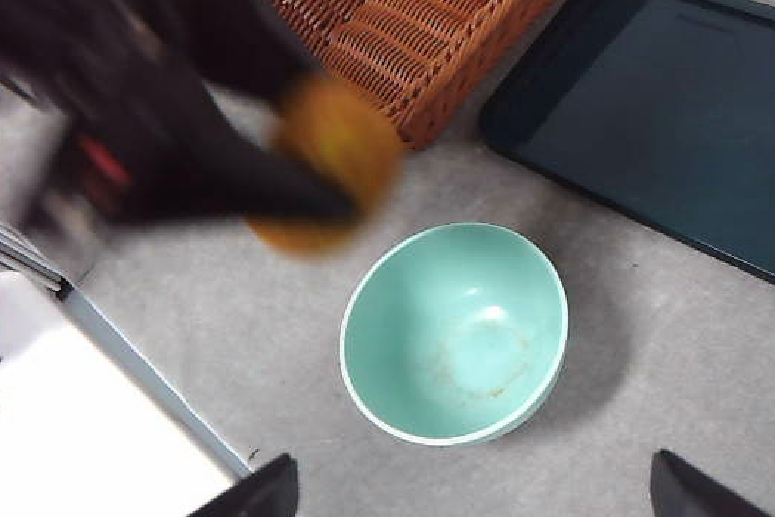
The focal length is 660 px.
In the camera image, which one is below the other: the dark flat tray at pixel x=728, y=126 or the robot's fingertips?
The robot's fingertips.

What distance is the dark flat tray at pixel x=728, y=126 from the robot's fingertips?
335 mm.

